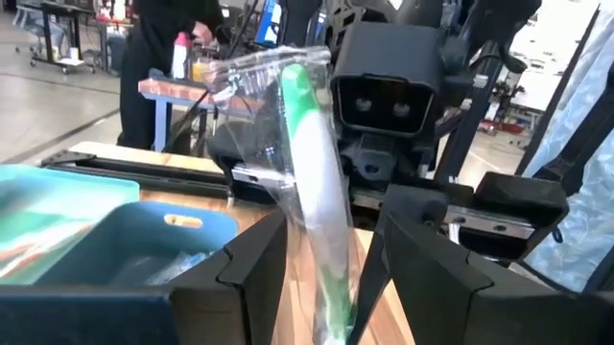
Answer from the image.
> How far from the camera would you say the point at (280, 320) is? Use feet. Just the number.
1.2
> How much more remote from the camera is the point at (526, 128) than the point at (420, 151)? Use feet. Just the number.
15.3
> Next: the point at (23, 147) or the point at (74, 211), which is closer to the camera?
point at (74, 211)
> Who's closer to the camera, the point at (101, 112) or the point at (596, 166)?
point at (596, 166)
